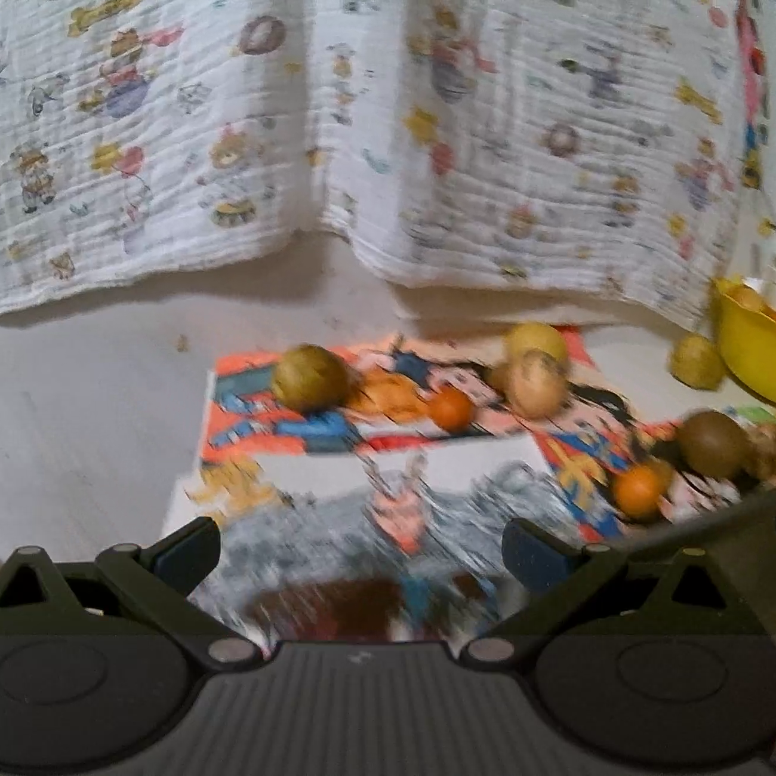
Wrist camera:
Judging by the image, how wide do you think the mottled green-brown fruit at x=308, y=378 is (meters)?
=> 0.062 meters.
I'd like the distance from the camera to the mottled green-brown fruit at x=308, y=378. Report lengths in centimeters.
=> 33.0 centimeters.
